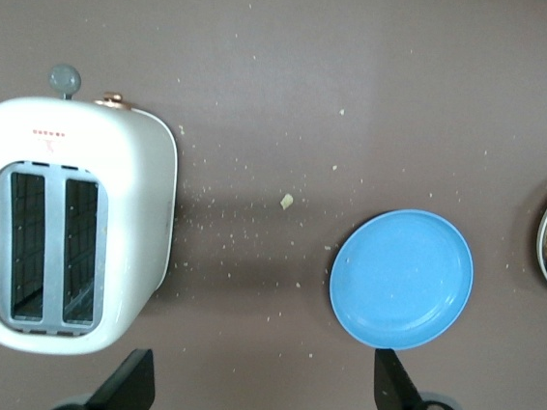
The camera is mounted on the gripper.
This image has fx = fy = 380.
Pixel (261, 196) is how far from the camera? I'd say 0.480 m.
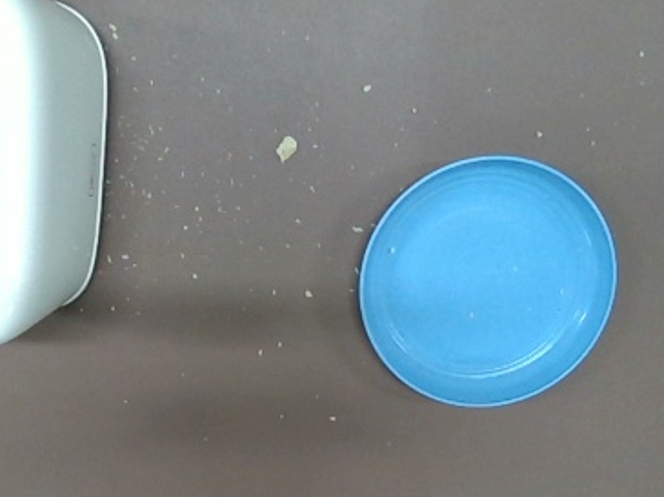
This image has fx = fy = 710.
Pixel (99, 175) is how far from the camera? I'd say 0.521 m.
